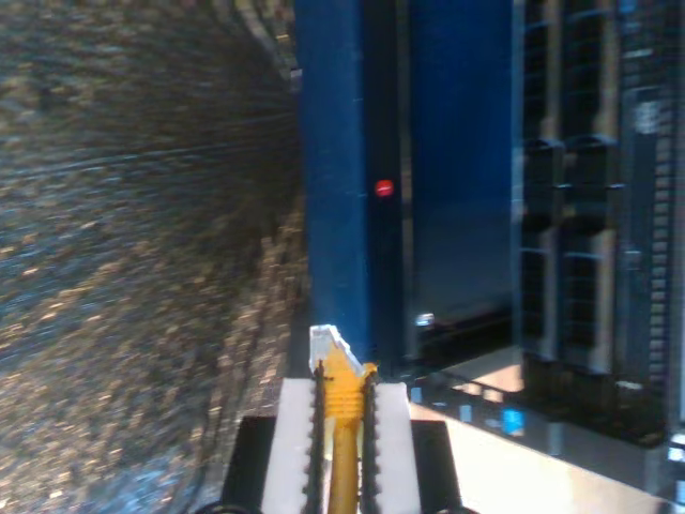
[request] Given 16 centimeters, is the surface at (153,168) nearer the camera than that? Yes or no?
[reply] no
